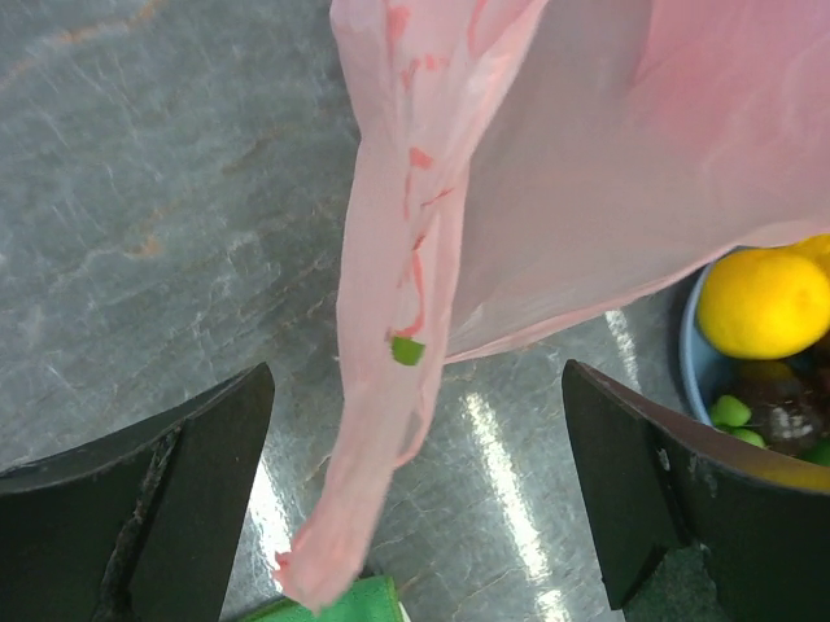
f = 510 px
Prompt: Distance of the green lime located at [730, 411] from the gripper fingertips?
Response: 27.2 cm

